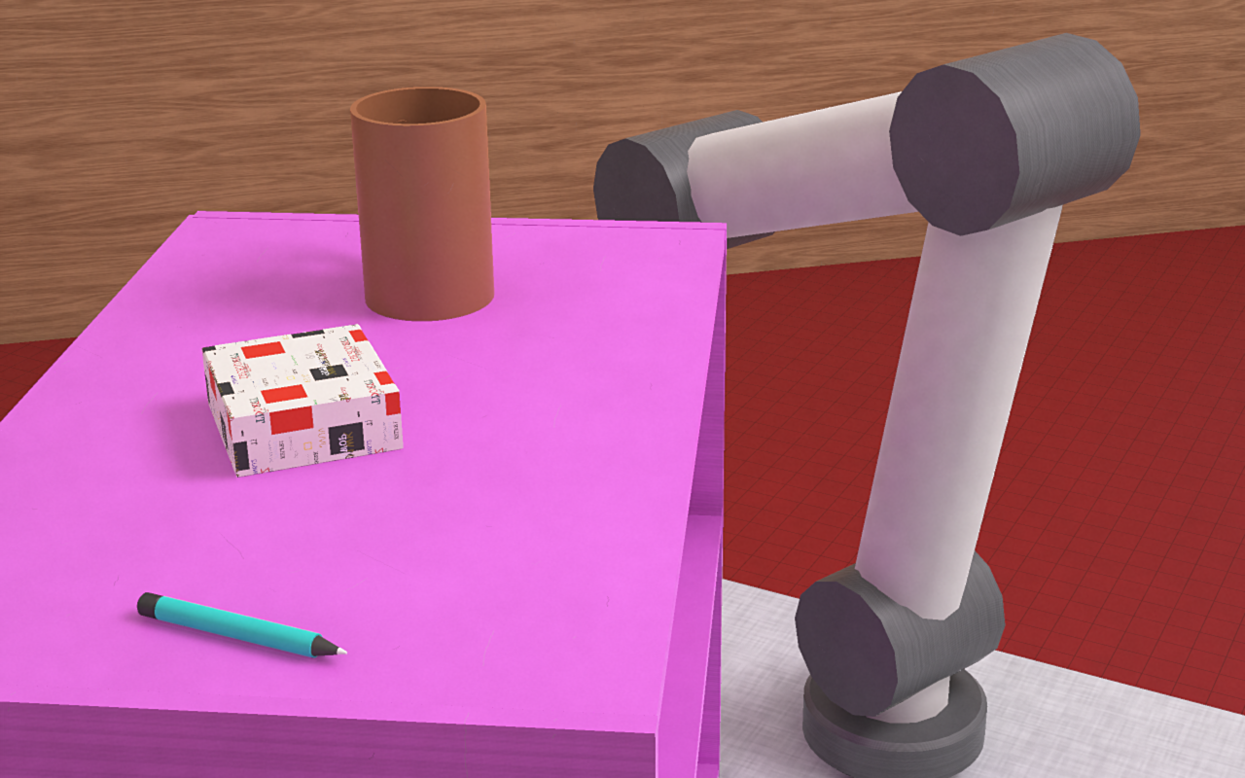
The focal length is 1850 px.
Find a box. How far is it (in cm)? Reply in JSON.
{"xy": [302, 400], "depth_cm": 80.1}
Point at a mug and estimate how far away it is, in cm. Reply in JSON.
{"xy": [423, 202], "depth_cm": 92.6}
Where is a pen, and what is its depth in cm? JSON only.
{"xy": [236, 625], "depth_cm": 67.9}
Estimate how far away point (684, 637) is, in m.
1.027
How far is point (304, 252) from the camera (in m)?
1.047
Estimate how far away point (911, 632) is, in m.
1.187
